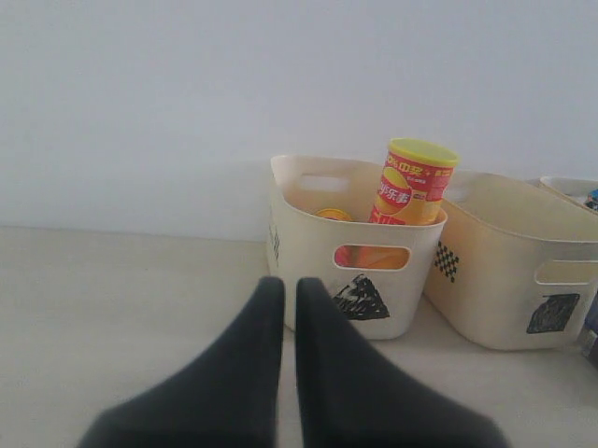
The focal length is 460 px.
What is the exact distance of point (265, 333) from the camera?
0.09 metres

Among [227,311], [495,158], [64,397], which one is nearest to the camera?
[64,397]

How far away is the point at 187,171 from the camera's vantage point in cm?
64.3

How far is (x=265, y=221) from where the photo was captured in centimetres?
69.1

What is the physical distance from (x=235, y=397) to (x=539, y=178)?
2.525 feet

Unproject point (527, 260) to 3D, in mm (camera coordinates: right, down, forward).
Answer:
(230, 57, 463)

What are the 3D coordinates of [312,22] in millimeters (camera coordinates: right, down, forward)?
(20, -229, 587)

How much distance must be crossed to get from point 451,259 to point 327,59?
299 mm

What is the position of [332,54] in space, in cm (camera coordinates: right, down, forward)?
(4.6, -19.6, 60.7)

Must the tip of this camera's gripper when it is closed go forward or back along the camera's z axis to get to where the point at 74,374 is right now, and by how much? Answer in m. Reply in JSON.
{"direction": "forward", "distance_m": 0.283}

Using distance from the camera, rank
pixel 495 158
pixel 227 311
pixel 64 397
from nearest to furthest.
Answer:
pixel 64 397
pixel 227 311
pixel 495 158

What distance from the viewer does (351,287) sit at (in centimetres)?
45.5

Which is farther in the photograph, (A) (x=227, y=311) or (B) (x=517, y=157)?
(B) (x=517, y=157)

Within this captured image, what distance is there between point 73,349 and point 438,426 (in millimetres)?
453

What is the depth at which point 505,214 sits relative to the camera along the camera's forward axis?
0.66 m

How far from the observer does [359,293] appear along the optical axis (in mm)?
459

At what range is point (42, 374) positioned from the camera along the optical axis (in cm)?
39.8

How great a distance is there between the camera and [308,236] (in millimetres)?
431

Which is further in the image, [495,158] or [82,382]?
[495,158]

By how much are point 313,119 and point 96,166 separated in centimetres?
30.1

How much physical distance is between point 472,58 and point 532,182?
0.23 metres

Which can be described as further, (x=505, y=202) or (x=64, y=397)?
(x=505, y=202)

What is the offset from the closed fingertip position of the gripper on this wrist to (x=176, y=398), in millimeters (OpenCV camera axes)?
(-18, -5, -56)

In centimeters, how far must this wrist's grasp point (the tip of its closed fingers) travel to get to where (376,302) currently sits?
36.1

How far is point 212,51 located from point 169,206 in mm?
225

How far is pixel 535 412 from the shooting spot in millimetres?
421

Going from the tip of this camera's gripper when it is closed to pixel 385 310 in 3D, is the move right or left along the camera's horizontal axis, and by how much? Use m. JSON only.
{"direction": "right", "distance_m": 0.089}
